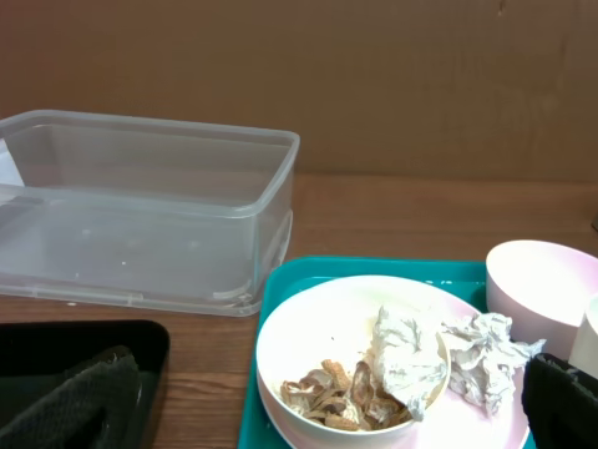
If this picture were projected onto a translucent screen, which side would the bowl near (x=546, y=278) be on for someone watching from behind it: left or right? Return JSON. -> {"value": "left"}
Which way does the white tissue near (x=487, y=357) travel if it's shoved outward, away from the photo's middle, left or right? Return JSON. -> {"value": "right"}
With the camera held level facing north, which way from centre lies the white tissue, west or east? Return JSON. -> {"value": "east"}
